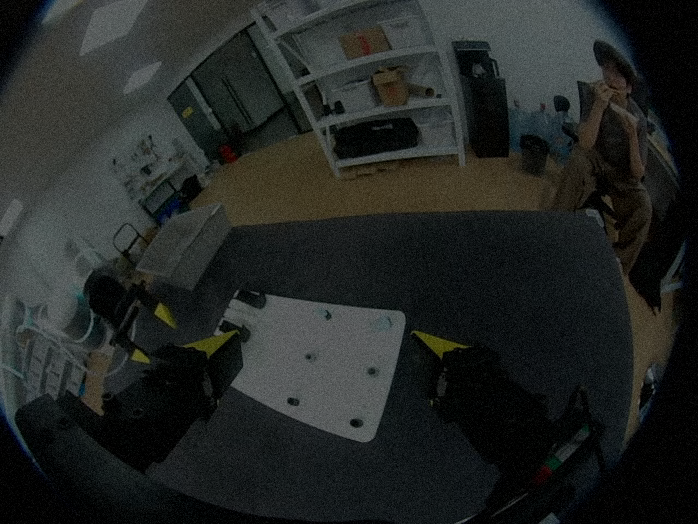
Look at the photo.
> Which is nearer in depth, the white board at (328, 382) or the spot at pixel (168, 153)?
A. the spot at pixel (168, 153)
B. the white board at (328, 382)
B.
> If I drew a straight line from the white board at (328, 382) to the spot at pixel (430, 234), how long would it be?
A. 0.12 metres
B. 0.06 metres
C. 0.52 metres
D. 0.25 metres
D.
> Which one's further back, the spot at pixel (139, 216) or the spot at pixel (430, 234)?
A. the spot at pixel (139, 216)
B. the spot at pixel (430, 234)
A.
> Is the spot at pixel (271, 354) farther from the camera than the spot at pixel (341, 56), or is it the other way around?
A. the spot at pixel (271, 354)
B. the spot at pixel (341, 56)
B.
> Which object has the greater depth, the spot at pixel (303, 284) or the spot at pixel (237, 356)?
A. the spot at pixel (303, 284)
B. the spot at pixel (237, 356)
A.
